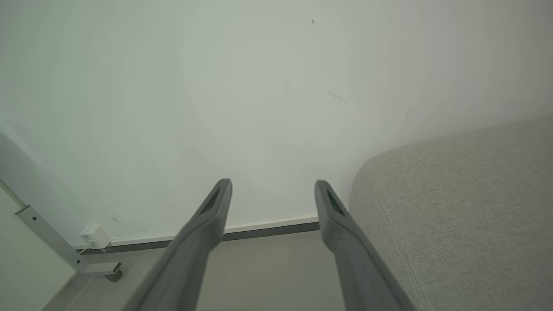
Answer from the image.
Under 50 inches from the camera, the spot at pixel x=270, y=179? yes
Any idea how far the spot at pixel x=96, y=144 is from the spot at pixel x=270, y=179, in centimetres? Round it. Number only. 56
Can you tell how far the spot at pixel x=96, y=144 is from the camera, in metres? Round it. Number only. 0.65
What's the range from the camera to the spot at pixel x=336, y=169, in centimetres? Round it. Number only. 60
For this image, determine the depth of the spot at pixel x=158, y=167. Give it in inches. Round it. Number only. 26
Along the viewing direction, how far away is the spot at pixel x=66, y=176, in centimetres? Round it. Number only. 73
